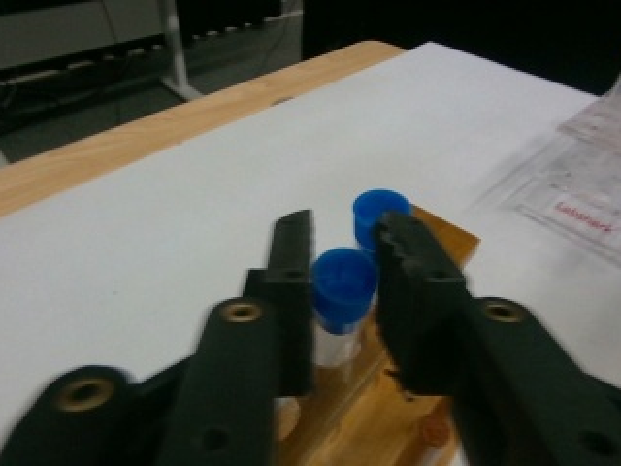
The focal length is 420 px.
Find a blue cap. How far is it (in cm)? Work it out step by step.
Position in the image: (344, 274)
Edges: (344, 249), (344, 332)
Size in the image = 332 - 249 = 83 px
Physical size ≈ 1.8 cm
Depth = focal length · physical size / size in the image = 420 · 1.8 / 83 = 9.1 cm
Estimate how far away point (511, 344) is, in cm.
6.1
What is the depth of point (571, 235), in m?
0.298
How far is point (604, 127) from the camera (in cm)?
27.2
